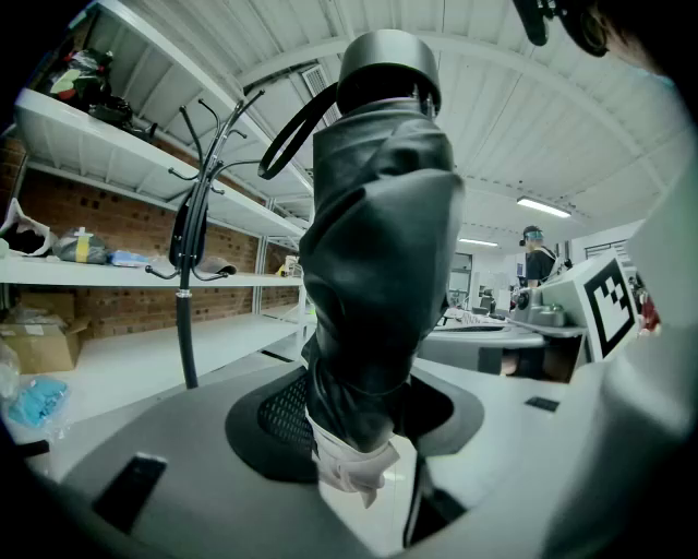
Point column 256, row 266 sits 163 cm from the camera.
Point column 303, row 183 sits 126 cm from the camera.
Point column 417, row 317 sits 7 cm from the camera.
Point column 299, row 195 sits 153 cm from the camera.
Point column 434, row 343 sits 11 cm from the camera.
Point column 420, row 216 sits 6 cm from the camera.
